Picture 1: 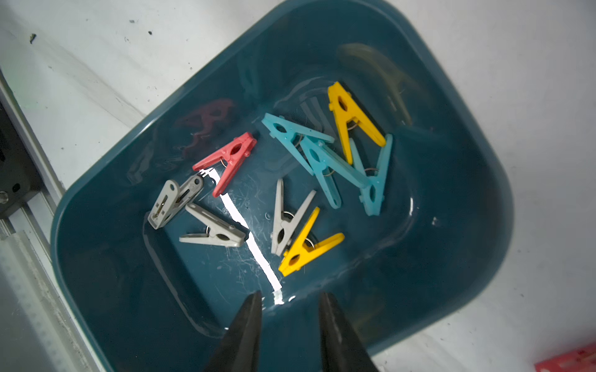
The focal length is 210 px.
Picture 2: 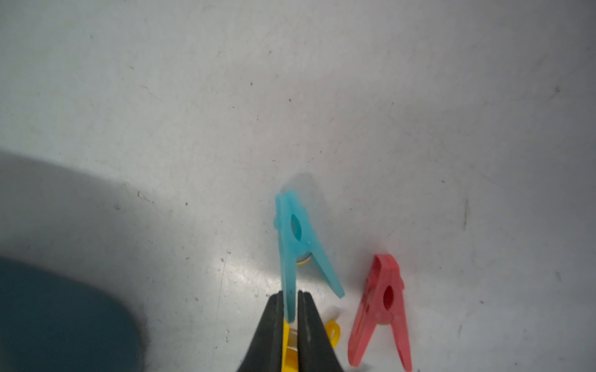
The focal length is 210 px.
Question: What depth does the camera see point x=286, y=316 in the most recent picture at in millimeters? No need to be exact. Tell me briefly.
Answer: Roughly 98 millimeters from the viewpoint.

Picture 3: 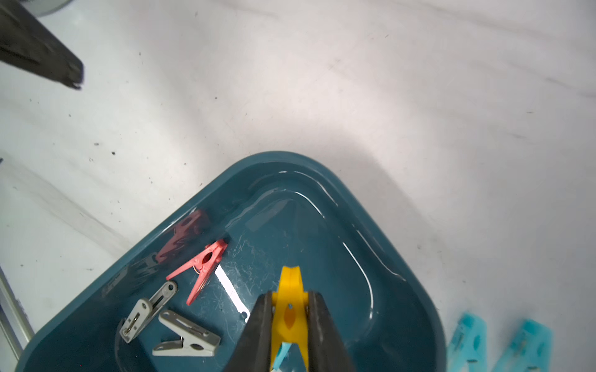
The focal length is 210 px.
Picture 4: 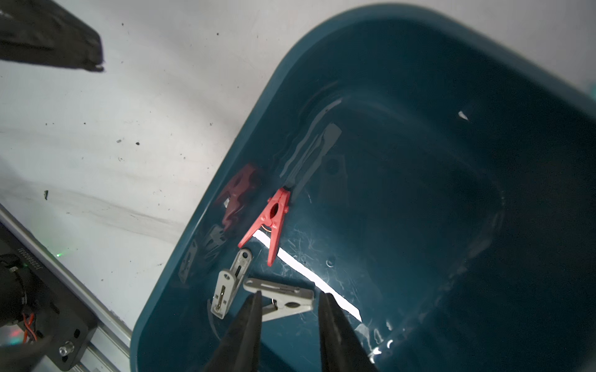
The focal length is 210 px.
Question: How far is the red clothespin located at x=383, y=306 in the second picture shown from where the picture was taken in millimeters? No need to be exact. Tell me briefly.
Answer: Its depth is about 100 millimeters.

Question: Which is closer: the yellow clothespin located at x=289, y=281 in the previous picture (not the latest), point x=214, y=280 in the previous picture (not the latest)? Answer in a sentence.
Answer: The yellow clothespin located at x=289, y=281 in the previous picture (not the latest) is closer to the camera.

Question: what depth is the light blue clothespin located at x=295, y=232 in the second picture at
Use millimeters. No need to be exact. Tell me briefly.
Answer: Its depth is about 106 millimeters.

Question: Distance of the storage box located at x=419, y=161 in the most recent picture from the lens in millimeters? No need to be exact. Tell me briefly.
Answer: It's about 138 millimeters away.

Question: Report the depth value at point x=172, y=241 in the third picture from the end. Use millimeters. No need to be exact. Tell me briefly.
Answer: It's 115 millimeters away.

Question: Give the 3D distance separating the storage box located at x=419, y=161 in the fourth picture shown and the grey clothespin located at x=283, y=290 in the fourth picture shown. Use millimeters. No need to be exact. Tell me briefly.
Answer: Estimated: 130 millimeters.

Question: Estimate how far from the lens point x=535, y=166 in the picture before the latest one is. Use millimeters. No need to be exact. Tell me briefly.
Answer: It's about 169 millimeters away.

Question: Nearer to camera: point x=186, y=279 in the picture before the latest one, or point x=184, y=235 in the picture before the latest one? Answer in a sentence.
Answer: The closer one is point x=184, y=235 in the picture before the latest one.

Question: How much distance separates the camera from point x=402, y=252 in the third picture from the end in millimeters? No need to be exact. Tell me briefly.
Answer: It's 105 millimeters away.

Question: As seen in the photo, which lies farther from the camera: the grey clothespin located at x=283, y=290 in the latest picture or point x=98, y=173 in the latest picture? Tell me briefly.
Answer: Farther: point x=98, y=173 in the latest picture

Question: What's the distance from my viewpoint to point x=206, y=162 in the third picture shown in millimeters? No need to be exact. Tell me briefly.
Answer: Looks like 188 millimeters.

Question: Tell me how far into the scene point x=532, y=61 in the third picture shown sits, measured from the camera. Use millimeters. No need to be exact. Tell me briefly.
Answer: Its depth is about 175 millimeters.

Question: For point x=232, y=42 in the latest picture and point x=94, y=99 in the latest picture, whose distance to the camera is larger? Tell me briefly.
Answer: The farther one is point x=94, y=99 in the latest picture.

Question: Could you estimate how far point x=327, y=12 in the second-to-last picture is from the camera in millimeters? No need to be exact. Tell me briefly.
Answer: Roughly 190 millimeters.

